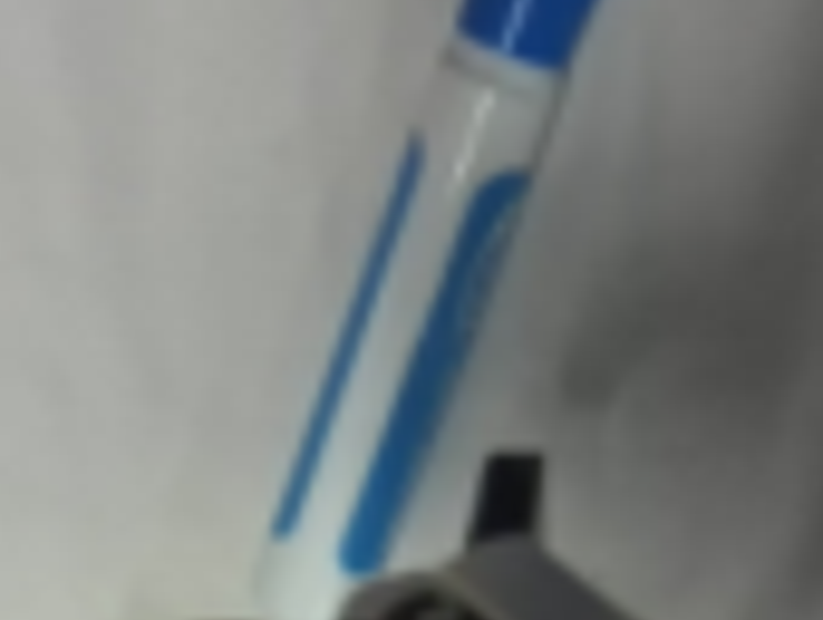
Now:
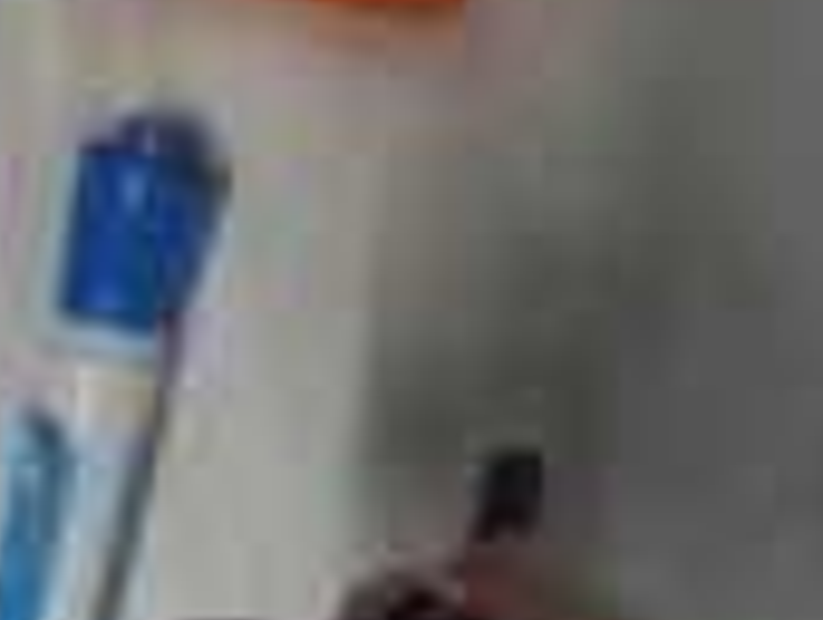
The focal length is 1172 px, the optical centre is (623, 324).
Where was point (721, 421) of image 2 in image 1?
[812, 108]
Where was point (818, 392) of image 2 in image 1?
out of view
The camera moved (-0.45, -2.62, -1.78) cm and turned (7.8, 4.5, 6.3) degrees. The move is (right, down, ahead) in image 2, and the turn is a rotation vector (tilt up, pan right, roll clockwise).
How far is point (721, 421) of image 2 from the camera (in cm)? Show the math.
Match in image 1: (812, 108)
Lens distortion: small
Corrected for the turn = (812, 108) rotated by (-7.8, -4.5, -6.3) degrees = (701, 257)
Shift in y = 257 − 421 = -164 px
Pixels from centre = 257 − 324 = -67 px
Depth = (focal length × move down − pixels from centre × move ahead) / shift = (1172 × (-2.62) − (-67) × (-1.78)) / (-164) = (-3070.64 − 119.26) / (-164) = -3189.9 / (-164) = 19.5 cm
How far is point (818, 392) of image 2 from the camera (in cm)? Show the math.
Match in image 1: out of view, so can't triangulate
Depth by eye ≈ 19.4 cm
